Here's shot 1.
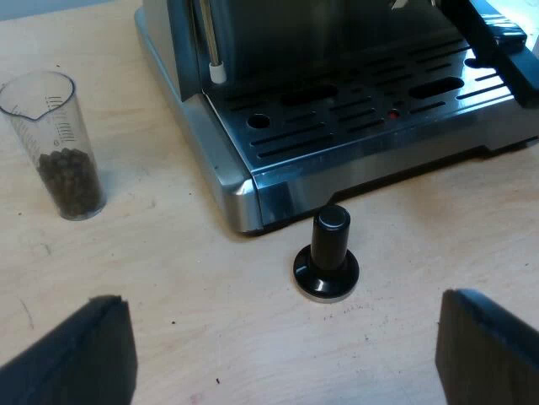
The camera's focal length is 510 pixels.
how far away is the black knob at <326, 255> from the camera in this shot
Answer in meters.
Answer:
~0.352 m
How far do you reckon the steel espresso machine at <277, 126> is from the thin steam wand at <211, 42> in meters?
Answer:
~0.084 m
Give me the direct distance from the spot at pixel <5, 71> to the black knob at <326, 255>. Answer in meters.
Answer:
~0.435 m
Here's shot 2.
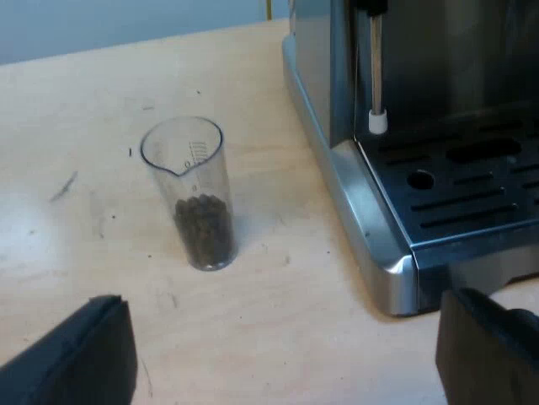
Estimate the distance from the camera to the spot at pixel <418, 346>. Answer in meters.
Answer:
~0.337 m
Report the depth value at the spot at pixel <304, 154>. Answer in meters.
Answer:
~0.469 m
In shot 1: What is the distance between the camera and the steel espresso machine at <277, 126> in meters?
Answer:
~0.421 m
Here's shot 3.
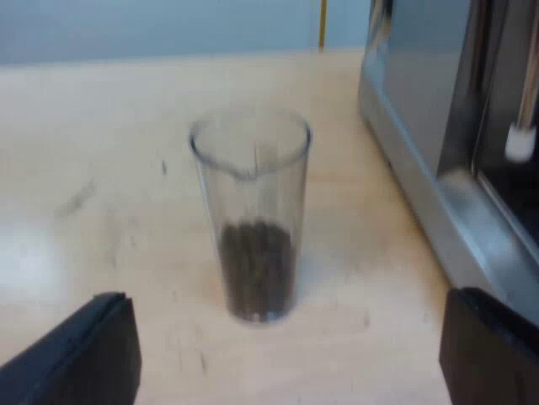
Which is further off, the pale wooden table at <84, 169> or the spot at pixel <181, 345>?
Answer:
the pale wooden table at <84, 169>
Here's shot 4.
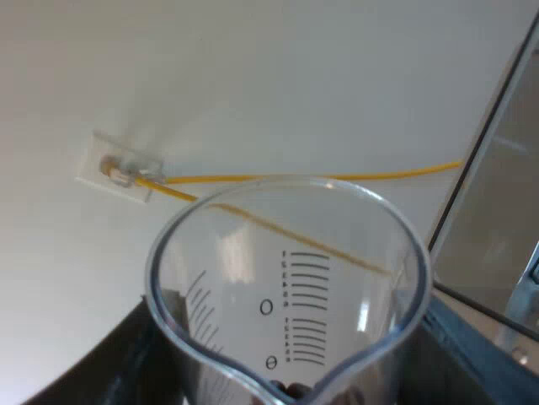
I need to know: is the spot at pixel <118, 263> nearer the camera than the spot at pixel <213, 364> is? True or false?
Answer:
false
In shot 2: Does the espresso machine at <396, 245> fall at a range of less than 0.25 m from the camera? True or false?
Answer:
false
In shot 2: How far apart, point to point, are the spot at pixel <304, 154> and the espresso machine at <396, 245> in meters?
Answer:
~0.170 m
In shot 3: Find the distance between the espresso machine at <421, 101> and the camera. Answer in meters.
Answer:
~0.305 m
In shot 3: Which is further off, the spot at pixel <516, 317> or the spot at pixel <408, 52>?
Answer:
the spot at pixel <408, 52>
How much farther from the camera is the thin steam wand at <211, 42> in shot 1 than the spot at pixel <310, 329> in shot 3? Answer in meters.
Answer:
0.121 m
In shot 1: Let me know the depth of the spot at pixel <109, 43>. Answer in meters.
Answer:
~0.601 m
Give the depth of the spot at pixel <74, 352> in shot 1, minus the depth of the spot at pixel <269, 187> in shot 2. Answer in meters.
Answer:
-0.356 m
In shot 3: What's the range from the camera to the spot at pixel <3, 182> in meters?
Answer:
~0.383 m
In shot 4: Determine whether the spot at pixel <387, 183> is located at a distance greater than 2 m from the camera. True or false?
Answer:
false
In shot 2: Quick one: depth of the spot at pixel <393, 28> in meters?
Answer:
~0.334 m
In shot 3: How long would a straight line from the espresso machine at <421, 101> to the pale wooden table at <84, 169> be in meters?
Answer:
~0.252 m
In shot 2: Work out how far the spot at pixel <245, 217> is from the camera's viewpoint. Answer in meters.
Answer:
~0.424 m
